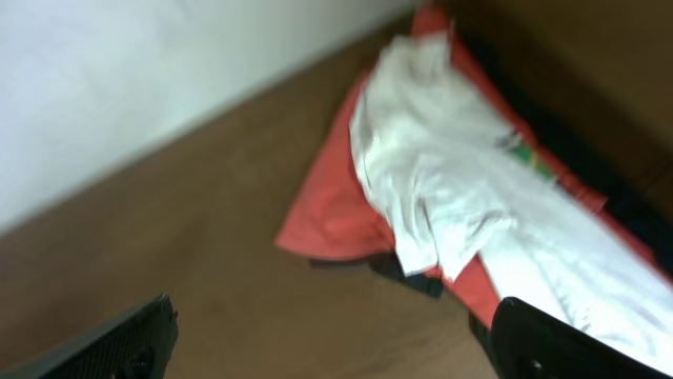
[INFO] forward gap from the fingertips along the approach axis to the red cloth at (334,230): 29.3 centimeters
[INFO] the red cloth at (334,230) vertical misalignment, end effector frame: down: 15.2 centimeters
